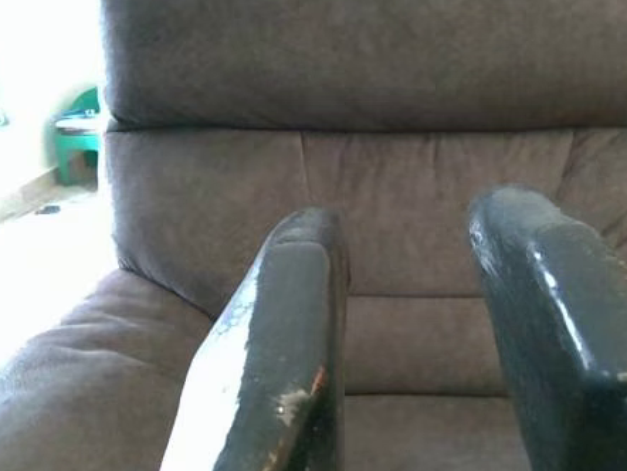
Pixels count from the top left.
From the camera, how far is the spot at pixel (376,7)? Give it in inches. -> 24.1 inches
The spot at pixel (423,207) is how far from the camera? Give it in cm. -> 65.2 centimeters
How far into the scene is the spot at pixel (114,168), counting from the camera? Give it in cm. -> 73.6 centimeters
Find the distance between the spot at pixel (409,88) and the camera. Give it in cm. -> 63.1 centimeters
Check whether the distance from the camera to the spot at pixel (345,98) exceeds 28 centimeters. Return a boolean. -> true
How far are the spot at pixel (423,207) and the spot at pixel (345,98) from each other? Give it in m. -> 0.153 meters
